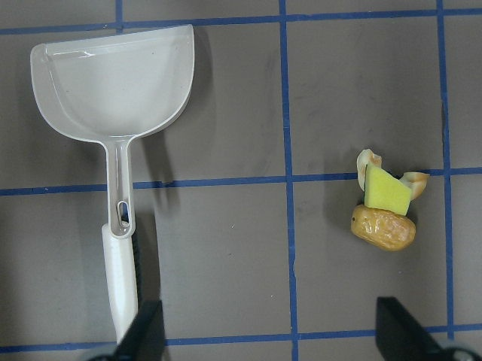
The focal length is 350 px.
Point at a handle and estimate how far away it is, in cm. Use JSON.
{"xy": [117, 250], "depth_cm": 46.3}
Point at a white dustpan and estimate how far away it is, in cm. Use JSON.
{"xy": [109, 90], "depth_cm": 51.4}
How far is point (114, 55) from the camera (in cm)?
51.1
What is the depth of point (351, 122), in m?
0.520
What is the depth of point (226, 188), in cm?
52.1
